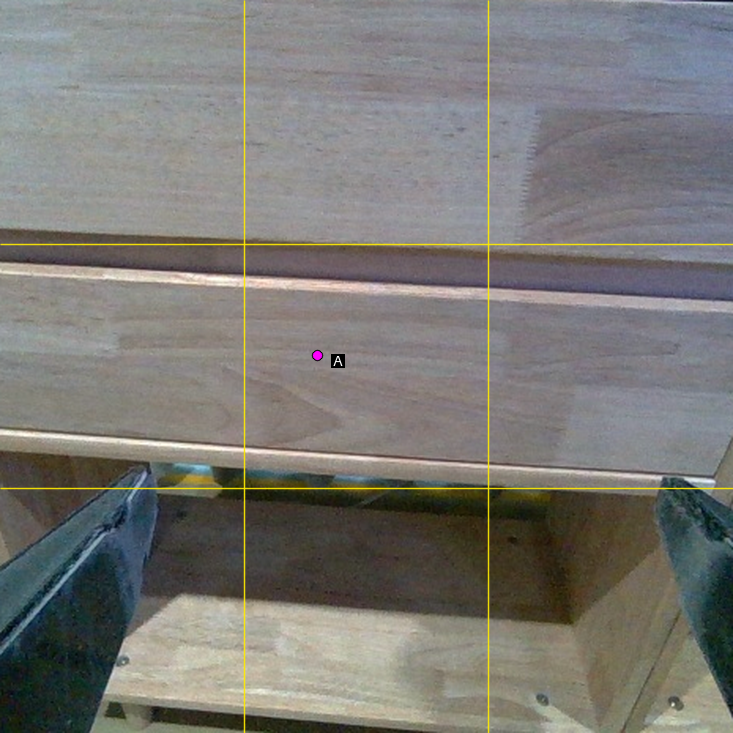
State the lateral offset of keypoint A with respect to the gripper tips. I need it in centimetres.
Left: 2.8 cm
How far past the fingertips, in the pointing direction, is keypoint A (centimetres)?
27.9 cm
